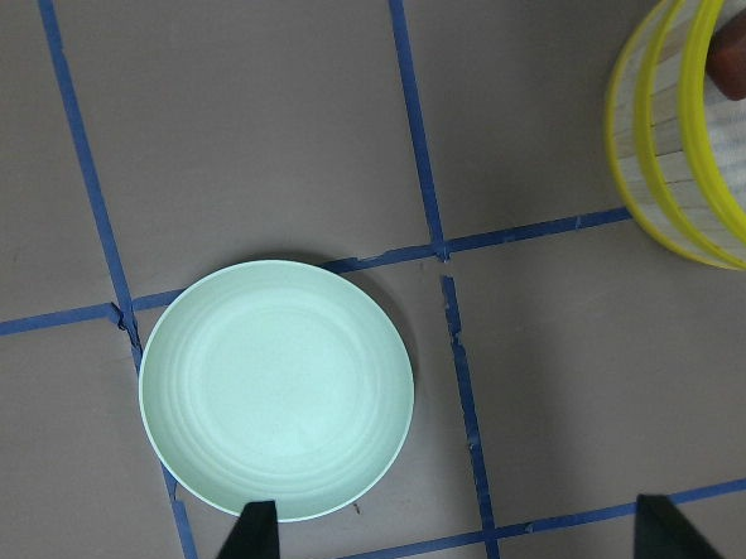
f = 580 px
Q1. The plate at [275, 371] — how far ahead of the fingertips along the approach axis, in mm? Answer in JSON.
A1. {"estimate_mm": 289}

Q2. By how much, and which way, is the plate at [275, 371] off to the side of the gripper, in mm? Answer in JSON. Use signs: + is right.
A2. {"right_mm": -114}

